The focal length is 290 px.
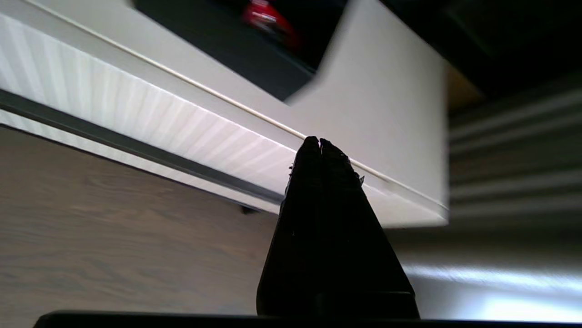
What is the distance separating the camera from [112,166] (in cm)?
55.3

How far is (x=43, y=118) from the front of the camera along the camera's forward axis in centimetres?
32.1

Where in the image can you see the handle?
(136, 150)

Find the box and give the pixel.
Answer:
(236, 50)

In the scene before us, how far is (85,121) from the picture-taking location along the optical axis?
331mm

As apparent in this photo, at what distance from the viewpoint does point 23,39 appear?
0.21 meters

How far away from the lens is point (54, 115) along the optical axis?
0.32 m
